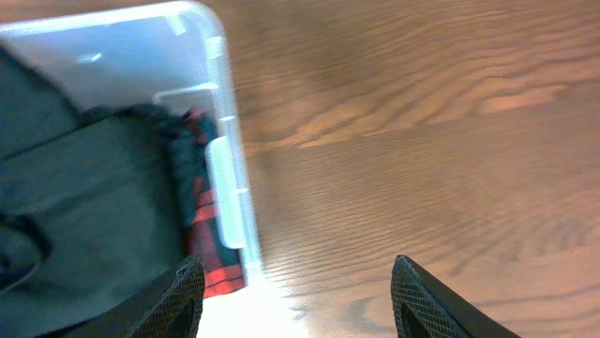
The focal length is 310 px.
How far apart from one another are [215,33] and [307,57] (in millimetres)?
161

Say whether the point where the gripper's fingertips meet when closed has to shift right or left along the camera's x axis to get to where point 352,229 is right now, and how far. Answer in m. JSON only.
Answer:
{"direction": "right", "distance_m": 0.064}

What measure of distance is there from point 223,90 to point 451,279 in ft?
1.073

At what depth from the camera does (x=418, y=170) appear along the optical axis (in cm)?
35.8

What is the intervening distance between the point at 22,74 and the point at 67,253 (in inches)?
5.01

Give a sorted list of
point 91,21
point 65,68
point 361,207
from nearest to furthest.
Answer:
point 91,21 → point 65,68 → point 361,207

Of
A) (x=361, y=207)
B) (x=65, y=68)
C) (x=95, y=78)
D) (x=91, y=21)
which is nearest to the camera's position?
(x=91, y=21)

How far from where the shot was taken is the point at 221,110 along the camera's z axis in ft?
0.696

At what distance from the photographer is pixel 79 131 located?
0.685 ft

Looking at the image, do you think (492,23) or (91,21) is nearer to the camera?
(91,21)

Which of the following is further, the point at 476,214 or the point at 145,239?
the point at 476,214

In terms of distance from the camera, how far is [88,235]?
217mm

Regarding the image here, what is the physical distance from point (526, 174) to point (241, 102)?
353 mm

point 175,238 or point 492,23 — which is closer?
point 175,238

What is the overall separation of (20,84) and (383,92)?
0.332 m

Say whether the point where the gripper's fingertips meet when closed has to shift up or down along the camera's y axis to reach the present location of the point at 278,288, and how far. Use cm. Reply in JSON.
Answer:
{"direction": "down", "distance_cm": 10.1}

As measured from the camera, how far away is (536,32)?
0.379 m

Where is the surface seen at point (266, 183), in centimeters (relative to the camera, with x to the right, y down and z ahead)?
(-3.5, 1.8, 34.6)

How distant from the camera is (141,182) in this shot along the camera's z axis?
0.223 m

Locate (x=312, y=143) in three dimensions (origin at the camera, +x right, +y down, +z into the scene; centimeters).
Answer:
(1.8, -2.8, 35.1)

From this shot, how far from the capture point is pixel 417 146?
359 millimetres

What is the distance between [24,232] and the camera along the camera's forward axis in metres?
0.215

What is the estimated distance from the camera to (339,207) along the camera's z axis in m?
0.349

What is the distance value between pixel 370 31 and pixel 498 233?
0.285m

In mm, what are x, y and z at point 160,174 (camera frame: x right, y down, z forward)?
(-107, 5, 239)

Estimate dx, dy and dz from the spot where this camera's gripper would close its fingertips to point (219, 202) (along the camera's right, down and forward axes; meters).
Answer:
(-0.060, -0.008, 0.143)

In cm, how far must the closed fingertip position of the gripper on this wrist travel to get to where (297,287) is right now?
26.6
